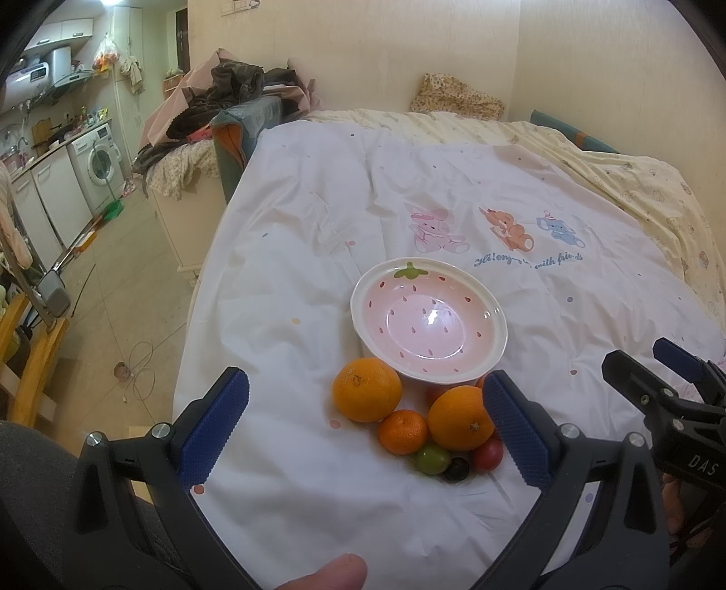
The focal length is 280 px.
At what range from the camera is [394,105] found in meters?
1.427

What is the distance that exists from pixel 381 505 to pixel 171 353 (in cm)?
94.4

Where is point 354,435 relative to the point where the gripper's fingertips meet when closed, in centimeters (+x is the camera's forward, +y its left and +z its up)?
(10.2, 0.9, -9.7)

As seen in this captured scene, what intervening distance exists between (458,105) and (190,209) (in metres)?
1.589

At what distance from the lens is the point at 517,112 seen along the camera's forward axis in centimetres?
139.8

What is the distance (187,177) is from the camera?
636 mm

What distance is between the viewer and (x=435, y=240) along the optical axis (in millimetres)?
473

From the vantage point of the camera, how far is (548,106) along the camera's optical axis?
1.124m

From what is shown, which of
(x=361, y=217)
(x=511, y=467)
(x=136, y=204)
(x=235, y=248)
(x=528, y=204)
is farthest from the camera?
(x=136, y=204)

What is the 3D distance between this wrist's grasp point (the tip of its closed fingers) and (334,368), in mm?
162

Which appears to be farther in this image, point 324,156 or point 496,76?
point 496,76

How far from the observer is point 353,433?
9.18 inches

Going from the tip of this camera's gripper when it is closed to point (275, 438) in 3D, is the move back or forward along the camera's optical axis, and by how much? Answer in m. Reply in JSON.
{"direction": "forward", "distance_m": 0.080}

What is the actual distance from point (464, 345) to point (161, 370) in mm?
955

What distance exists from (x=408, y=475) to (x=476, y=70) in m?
2.008

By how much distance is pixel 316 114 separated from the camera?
3.087 ft

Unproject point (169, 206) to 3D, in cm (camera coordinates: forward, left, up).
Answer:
(71.2, 63.1, 27.3)

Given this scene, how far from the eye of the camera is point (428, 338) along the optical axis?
1.092 ft

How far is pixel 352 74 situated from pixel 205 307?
155.1 centimetres

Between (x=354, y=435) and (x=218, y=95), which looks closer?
(x=354, y=435)

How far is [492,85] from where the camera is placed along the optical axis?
4.381 ft

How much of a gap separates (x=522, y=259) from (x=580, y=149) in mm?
1111

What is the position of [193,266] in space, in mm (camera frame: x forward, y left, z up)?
(908, 644, 95)

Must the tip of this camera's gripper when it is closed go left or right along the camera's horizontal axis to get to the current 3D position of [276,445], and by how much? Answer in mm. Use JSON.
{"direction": "left", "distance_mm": 75}

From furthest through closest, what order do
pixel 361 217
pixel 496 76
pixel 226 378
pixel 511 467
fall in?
pixel 496 76 → pixel 361 217 → pixel 511 467 → pixel 226 378

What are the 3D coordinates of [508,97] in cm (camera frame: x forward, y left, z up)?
(139.0, -99.3, 133.1)

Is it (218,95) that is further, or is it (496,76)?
(496,76)
